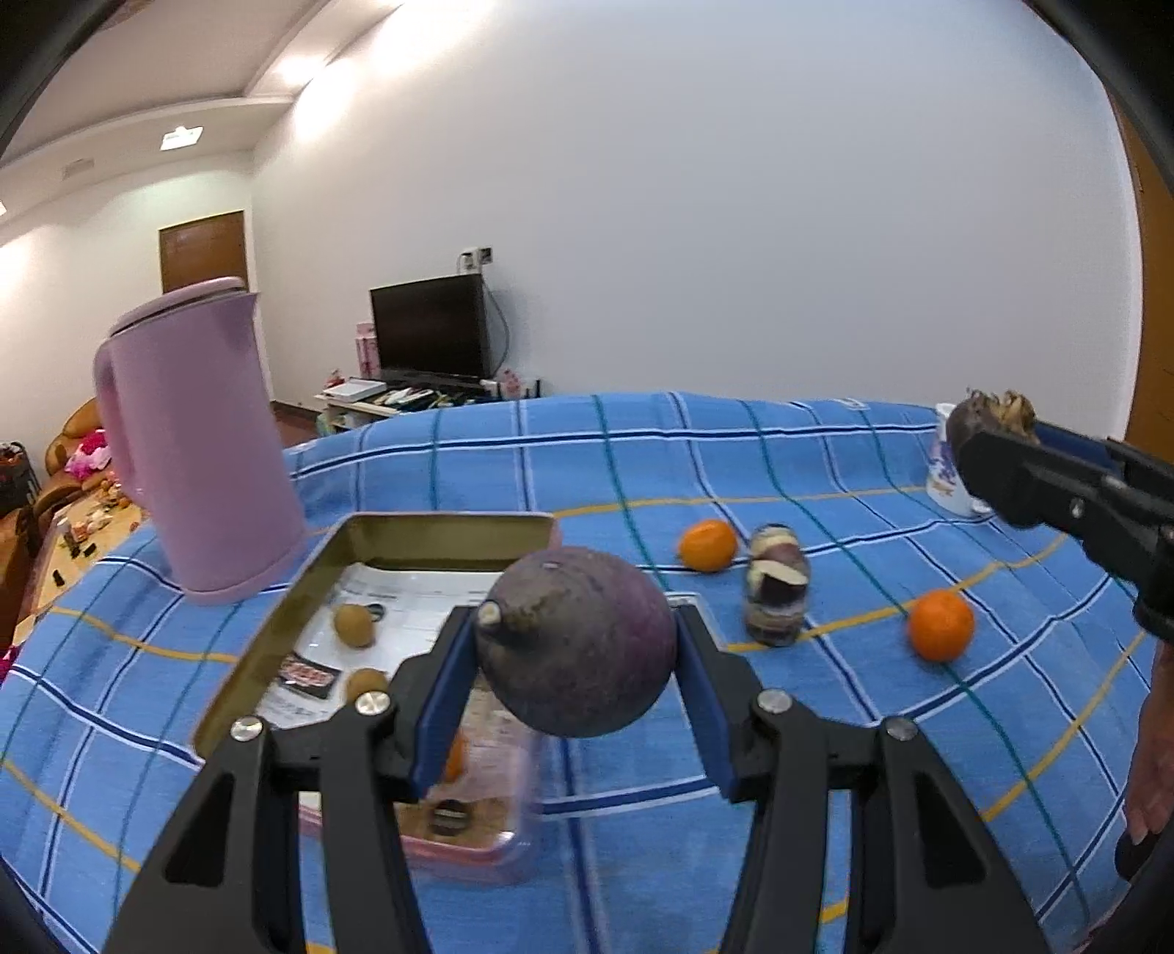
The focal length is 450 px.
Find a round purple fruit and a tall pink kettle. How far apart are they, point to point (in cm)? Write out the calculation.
Round purple fruit: pixel (577, 634), depth ≈ 9.1 cm
Tall pink kettle: pixel (193, 442), depth ≈ 21.6 cm
Gap across the image ≈ 26.4 cm
Depth gap = 21.6 - 9.1 = 12.5 cm
Straight-line distance = sqrt(gap across the image^2 + depth gap^2) = sqrt(26.4^2 + 12.5^2) = 29.2 cm
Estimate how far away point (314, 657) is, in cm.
21.7
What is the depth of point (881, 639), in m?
0.22
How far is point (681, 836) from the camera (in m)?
0.14
